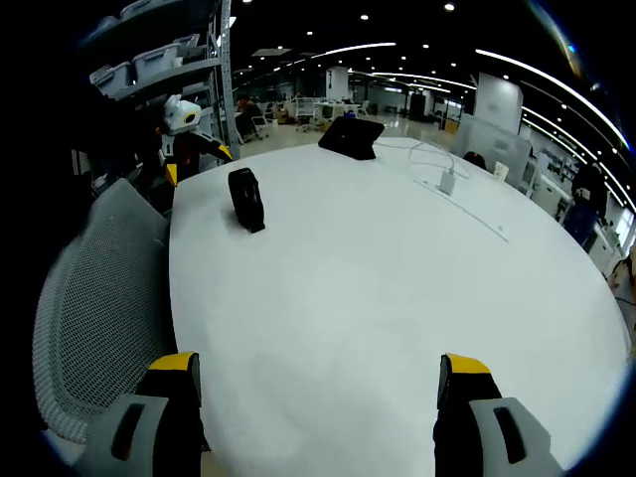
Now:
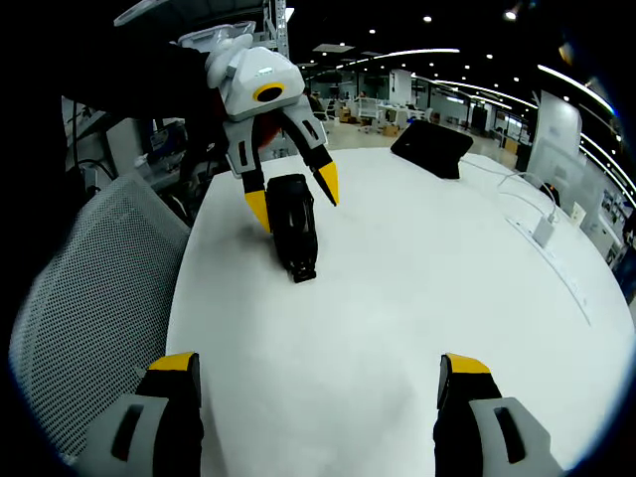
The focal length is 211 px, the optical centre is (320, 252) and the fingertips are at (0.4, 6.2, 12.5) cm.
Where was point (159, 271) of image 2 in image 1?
[151, 264]
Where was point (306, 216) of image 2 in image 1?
[255, 191]
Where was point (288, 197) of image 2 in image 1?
[245, 180]
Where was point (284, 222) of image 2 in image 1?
[242, 194]
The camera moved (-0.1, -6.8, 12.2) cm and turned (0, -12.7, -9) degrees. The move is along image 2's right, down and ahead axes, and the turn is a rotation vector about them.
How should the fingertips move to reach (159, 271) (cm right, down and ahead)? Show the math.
In image 1: (151, 264)
Lens distortion: too large to triangulate
Depth ≈ 23.7 cm
Right of the camera ≈ -23.0 cm
Down from the camera ≈ 2.8 cm
From the fingertips = (right, down, depth) - fingertips = (-23.0, 2.8, 23.7) - (0.4, 6.2, 12.5) = (-23.4, -3.4, 11.2) cm
Would closing now pinch that exact spot? no
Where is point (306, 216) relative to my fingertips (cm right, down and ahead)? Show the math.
In image 1: (255, 191)
Lens distortion: too large to triangulate
Depth ≈ 21.5 cm
Right of the camera = (x - centre x) × depth / focal length = (306 - 320) × 21.5 / 211 = -1.4 cm
Down from the camera = (y - centre y) × depth / focal length = (216 - 252) × 21.5 / 211 = -3.7 cm
From the fingertips = (right, down, depth) - fingertips = (-1.4, -3.7, 21.5) - (0.4, 6.2, 12.5) = (-1.8, -9.9, 9.0) cm
Would closing now pinch that exact spot? no
